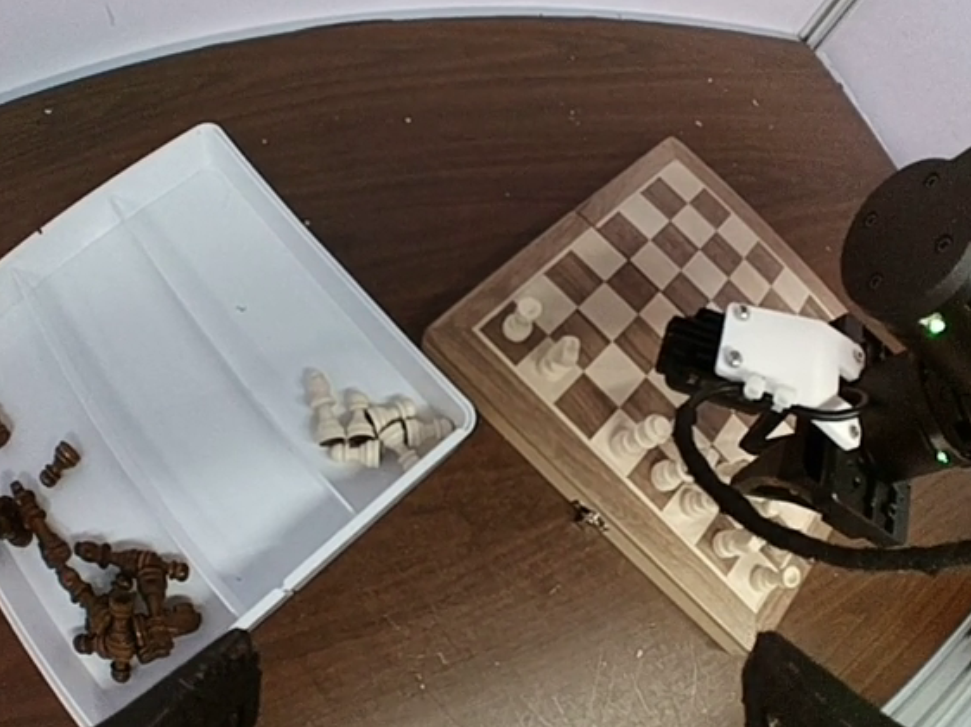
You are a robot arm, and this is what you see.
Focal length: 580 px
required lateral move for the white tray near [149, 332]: left
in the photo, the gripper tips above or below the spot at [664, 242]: below
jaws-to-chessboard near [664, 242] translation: 11.6 centimetres right; 0.5 centimetres up; 34.4 centimetres forward
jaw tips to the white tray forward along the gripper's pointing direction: 23.0 centimetres
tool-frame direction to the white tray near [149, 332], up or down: down
